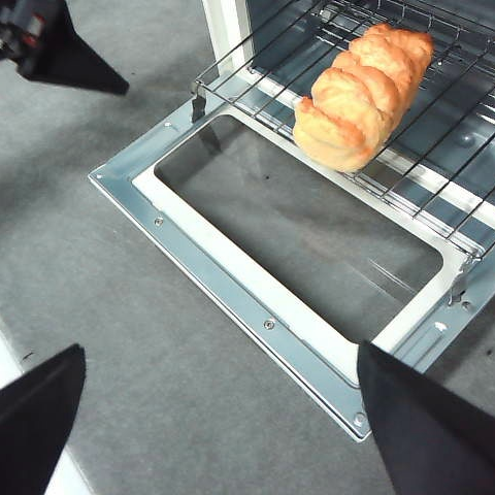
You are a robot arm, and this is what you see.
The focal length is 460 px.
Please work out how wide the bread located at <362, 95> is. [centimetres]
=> 5.3 centimetres
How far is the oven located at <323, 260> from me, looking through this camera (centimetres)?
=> 35.9 centimetres
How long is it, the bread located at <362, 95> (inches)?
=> 4.0 inches
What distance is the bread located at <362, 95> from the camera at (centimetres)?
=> 28.0 centimetres
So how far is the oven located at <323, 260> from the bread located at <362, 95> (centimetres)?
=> 12.9 centimetres
